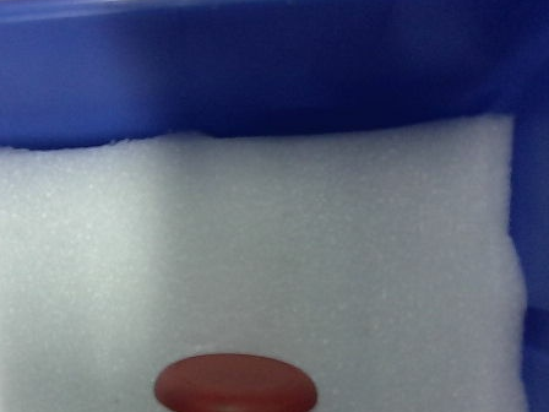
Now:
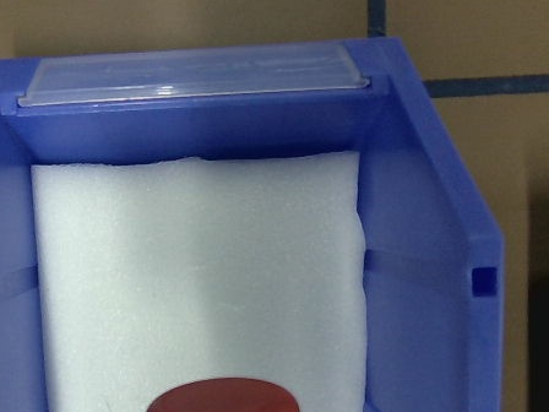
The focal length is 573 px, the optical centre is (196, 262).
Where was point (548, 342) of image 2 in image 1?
out of view
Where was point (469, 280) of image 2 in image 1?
out of view
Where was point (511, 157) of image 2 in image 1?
out of view
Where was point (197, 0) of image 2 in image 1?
out of view
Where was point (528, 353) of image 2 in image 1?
out of view
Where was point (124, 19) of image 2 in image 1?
out of view
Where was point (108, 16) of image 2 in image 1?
out of view
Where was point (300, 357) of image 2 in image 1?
out of view
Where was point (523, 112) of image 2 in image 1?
out of view
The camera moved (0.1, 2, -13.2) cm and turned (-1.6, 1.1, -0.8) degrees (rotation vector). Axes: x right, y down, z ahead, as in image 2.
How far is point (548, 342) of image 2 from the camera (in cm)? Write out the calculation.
Match in image 1: out of view, so can't triangulate
Depth ≈ 34.1 cm
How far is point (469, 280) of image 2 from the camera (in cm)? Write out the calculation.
Match in image 1: out of view, so can't triangulate
Depth ≈ 20.0 cm
